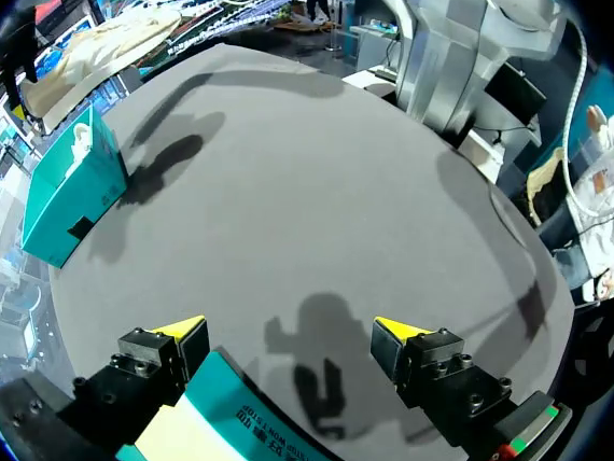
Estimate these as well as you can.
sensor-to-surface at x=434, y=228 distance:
343 mm.
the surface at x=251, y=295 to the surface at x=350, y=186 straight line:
235 mm.
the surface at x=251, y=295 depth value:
302 mm.
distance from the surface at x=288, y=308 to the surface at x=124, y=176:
482 mm.
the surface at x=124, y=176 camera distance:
401 mm.
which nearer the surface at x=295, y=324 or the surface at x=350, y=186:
The surface at x=295, y=324.
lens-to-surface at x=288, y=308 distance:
295 mm.
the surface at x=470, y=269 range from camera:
311 mm.
